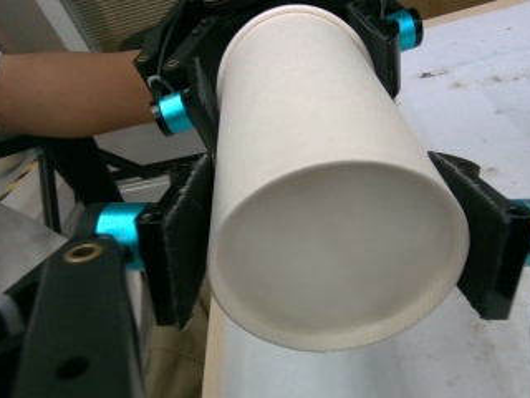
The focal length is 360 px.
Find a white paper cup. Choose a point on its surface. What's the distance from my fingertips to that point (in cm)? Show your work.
Where the fingertips would meet: pixel (319, 219), depth ≈ 11.2 cm
White paper cup: pixel (338, 246), depth ≈ 7.9 cm
Forward = object depth - fingertip depth = 7.9 - 11.2 = -3.3 cm
Right of the fingertips ≈ 0.2 cm
Down from the fingertips ≈ 0.4 cm
Distance = √(forward² + right² + down²) = √((-3.3)² + 0.2² + 0.4²) = 3.3 cm
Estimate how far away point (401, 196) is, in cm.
7.5
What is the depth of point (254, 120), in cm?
8.4
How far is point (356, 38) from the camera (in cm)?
13.8
